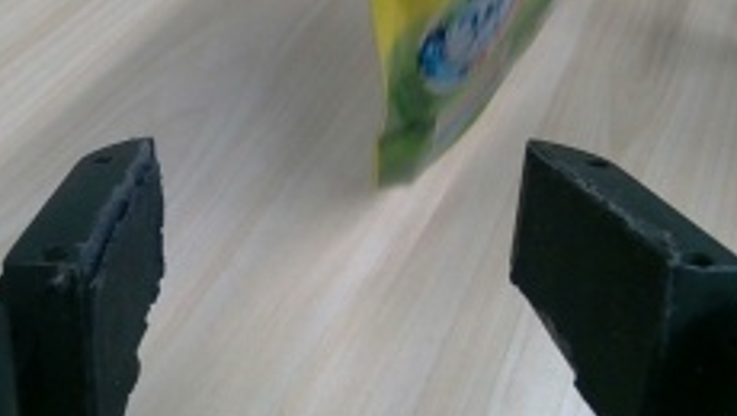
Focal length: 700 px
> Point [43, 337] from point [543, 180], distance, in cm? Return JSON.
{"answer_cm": 6.6}
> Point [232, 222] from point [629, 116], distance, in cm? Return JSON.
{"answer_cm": 20.5}
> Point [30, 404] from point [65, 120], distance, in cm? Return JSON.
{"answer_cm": 22.8}
